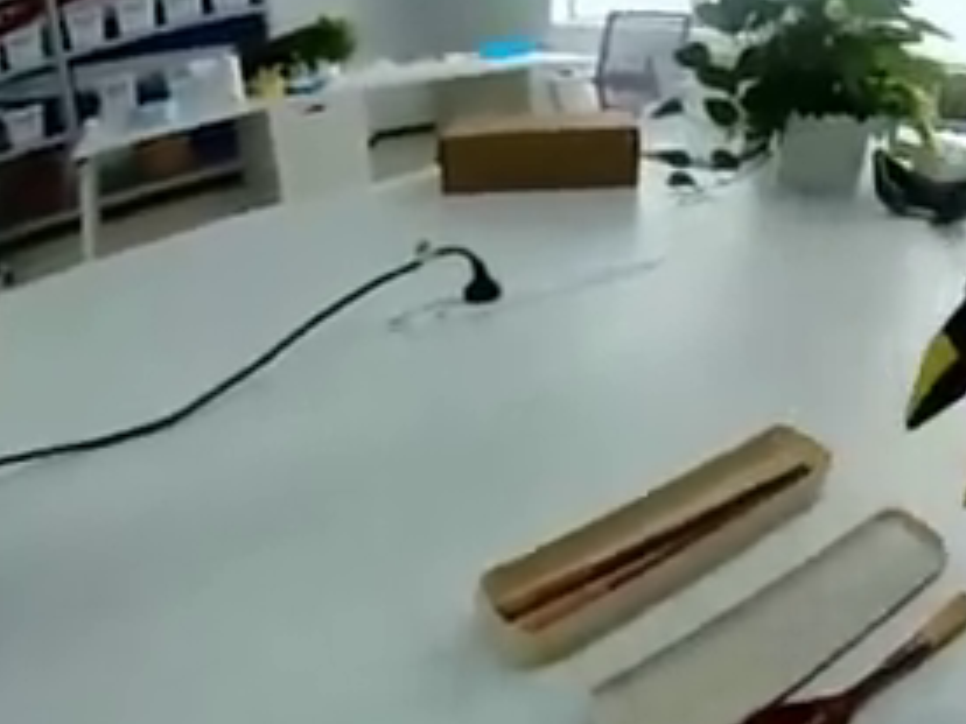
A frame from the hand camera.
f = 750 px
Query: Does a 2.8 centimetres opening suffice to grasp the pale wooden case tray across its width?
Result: No.
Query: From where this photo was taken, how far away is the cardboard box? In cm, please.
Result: Seen from the camera, the cardboard box lies at a depth of 99.3 centimetres.
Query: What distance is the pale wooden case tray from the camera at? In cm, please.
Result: From the viewpoint of this photo, the pale wooden case tray is 39.2 centimetres away.
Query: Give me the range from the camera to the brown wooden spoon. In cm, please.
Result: The camera is separated from the brown wooden spoon by 30.2 centimetres.
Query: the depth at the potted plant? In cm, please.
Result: The camera sees the potted plant at a depth of 86.8 centimetres.
